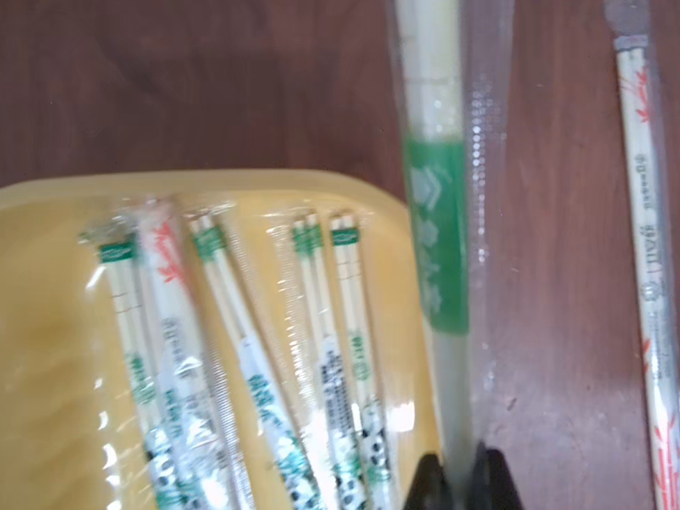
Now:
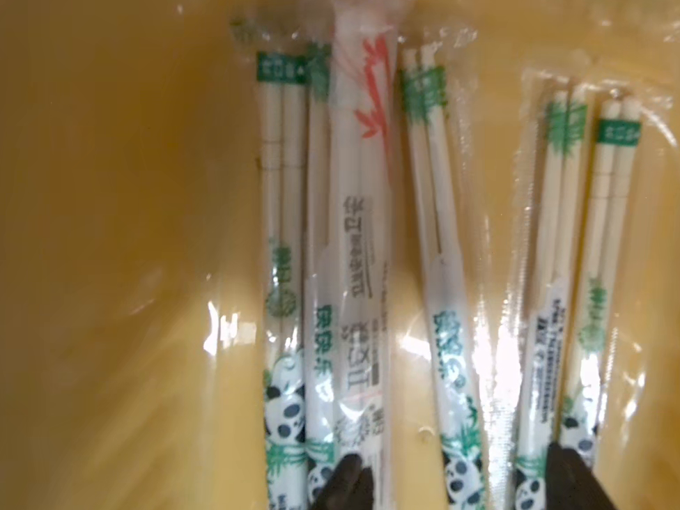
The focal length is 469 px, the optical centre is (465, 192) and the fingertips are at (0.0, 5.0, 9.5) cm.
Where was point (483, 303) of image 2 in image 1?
[283, 365]
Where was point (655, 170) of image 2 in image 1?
[376, 253]
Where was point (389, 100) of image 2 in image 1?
[179, 256]
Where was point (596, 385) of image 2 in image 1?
[373, 402]
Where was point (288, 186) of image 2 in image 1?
[134, 319]
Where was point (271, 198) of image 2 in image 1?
[124, 329]
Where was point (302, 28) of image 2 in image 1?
[121, 228]
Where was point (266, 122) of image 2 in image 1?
[112, 285]
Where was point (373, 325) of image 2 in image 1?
[201, 395]
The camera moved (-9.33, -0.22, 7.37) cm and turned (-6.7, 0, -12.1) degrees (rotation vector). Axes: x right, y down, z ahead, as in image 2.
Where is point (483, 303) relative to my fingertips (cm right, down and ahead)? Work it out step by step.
In image 1: (283, 365)
Lens distortion: small
With the camera's turn undone = (283, 365) rotated by (6.7, 0, 12.1) degrees = (263, 265)
Parallax in x = 263 - 483 = -220 px
Pixels from centre = 263 - 465 = -202 px
Depth = (focal length × move right - pixels from centre × move ahead) / parallax = (469 × (-9.33) - (-202) × 7.37) / (-220) = (-4375.77 - (-1488.74)) / (-220) = -2887.03 / (-220) = 13.1 cm
Right of the camera ≈ 0.5 cm
Down from the camera ≈ 2.9 cm
From the fingertips = (right, down, depth) - fingertips = (0.5, 2.9, 13.1) - (0.0, 5.0, 9.5) = (0.5, -2.1, 3.6) cm
If I closed now, would that point be between the fingertips? no
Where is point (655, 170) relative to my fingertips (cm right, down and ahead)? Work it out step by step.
In image 1: (376, 253)
Lens distortion: small
With the camera's turn undone = (376, 253) rotated by (6.7, 0, 12.1) degrees = (372, 178)
Parallax in x = 372 - 655 = -283 px
Pixels from centre = 372 - 465 = -93 px
Depth = (focal length × move right - pixels from centre × move ahead) / parallax = (469 × (-9.33) - (-93) × 7.37) / (-283) = (-4375.77 - (-685.41)) / (-283) = -3690.36 / (-283) = 13.0 cm
Right of the camera = (x - centre x) × depth / focal length = (655 - 465) × 13.0 / 469 = 5.3 cm
Down from the camera = (y - centre y) × depth / focal length = (170 - 192) × 13.0 / 469 = -0.6 cm
From the fingertips = (right, down, depth) - fingertips = (5.3, -0.6, 13.0) - (0.0, 5.0, 9.5) = (5.3, -5.6, 3.5) cm
If I closed now, would that point be between the fingertips? no
